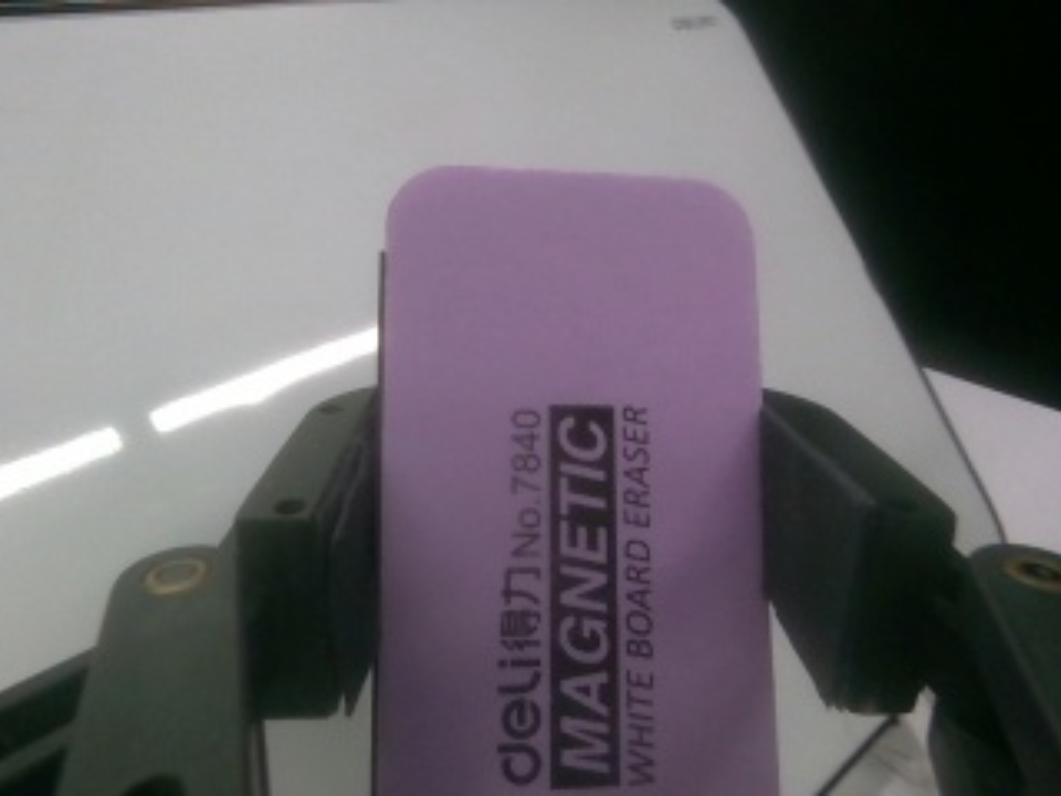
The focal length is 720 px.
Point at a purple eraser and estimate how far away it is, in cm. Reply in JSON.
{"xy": [575, 658], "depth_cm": 9.0}
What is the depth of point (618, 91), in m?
0.277
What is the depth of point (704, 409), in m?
0.094
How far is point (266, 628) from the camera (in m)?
0.073
